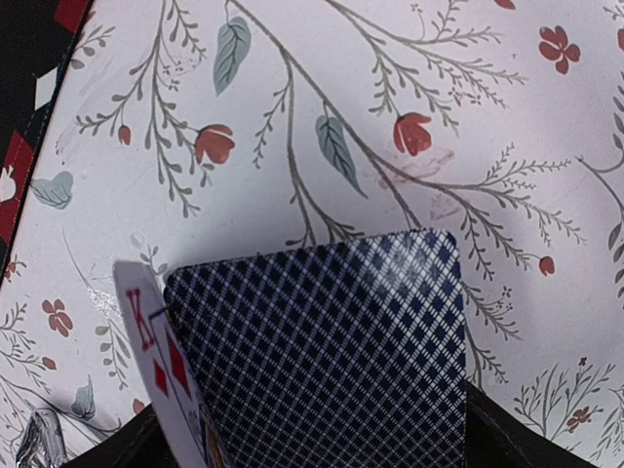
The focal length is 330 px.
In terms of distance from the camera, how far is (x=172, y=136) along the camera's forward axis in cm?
8.6

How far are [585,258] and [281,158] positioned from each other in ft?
0.331

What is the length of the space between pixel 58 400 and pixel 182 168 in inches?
5.05

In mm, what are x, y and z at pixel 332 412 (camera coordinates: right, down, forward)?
(5, 44, 73)

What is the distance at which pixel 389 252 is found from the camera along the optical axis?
2.66 inches

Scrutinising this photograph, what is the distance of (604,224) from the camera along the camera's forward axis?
8.1 centimetres

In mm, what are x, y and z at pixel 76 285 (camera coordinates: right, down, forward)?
(-84, 19, 96)

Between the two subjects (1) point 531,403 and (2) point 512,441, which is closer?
(2) point 512,441

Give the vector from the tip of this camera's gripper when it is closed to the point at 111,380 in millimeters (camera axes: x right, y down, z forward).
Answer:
(-79, 5, 9)

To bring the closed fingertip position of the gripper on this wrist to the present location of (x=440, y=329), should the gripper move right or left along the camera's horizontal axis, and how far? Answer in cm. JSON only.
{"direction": "right", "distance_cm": 2.7}

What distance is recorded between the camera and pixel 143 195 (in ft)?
0.292

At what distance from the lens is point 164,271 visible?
9.3cm

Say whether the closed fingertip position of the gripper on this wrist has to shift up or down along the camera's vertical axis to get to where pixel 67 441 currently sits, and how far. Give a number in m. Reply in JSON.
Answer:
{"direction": "down", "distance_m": 0.055}

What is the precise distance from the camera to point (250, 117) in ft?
0.274

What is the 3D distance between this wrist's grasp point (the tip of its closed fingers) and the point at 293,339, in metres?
0.036

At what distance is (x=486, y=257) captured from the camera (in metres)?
0.086

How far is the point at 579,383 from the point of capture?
91 mm

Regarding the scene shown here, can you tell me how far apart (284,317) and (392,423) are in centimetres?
3.9

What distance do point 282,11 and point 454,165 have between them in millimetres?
63

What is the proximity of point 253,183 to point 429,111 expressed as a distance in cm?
5.0

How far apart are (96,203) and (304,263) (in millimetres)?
73

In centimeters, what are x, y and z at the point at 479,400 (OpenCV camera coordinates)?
(4.4, 4.4, 7.2)

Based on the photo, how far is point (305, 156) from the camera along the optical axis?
84 millimetres

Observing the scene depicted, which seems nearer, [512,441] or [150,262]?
[512,441]
